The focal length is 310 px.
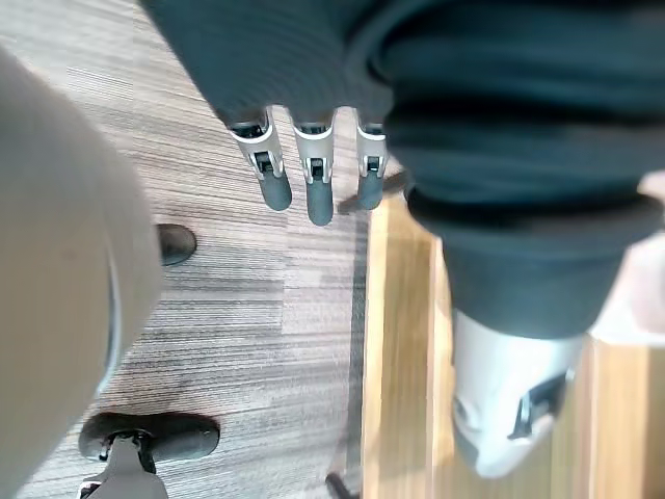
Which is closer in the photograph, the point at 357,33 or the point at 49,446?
the point at 357,33

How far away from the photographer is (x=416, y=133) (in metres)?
0.05

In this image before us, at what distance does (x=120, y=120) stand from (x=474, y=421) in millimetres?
591

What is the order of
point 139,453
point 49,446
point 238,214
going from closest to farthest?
point 49,446 < point 139,453 < point 238,214

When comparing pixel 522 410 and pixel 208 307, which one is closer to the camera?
pixel 522 410

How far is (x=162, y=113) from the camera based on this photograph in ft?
1.62

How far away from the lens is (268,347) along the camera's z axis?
553 mm

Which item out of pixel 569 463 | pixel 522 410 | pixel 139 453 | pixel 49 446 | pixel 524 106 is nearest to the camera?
pixel 524 106

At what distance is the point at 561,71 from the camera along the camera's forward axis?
41mm

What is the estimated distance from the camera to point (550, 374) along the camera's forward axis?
0.231 ft

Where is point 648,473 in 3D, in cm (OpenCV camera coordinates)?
(22.4, 15.7, 22.3)

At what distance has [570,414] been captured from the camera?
237 millimetres

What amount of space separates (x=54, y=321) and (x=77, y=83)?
510 millimetres

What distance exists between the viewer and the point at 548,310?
62 mm

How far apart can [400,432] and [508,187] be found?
572mm

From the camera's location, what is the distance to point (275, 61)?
0.07 metres

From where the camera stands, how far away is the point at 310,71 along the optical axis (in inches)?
2.68

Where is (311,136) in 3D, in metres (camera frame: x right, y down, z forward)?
(-0.012, -0.048, 0.123)

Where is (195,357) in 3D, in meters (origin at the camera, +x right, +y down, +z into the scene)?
(-0.236, 0.160, 0.507)

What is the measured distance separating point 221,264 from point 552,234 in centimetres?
52.8

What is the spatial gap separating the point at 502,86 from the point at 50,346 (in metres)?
0.16

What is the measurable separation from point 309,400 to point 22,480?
49.4 centimetres

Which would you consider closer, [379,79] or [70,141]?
[379,79]
